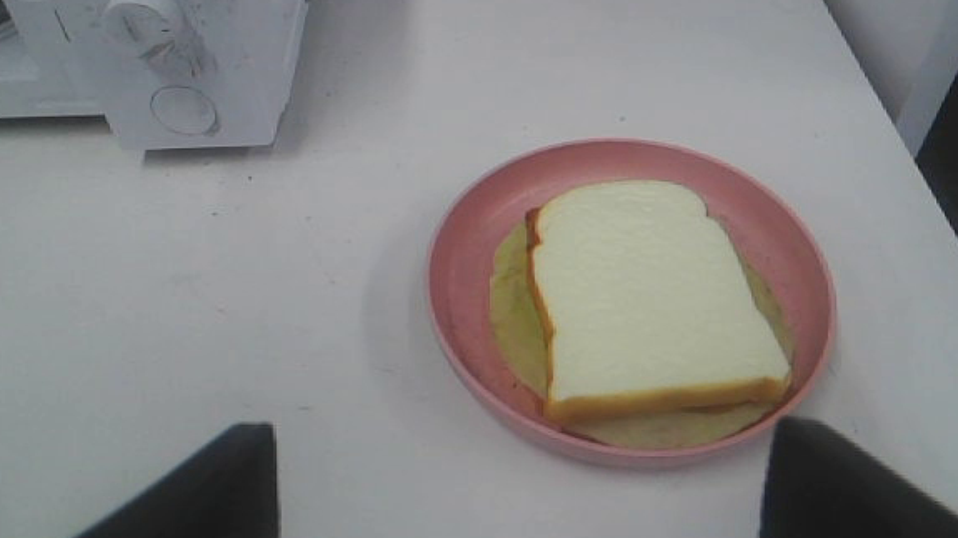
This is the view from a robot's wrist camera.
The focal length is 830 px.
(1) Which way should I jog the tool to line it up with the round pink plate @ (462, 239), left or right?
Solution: left
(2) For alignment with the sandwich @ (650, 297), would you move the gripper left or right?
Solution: right
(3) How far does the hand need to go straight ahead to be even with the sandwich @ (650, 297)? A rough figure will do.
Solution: ~26cm
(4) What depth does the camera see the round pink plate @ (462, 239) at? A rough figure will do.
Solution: ~46cm
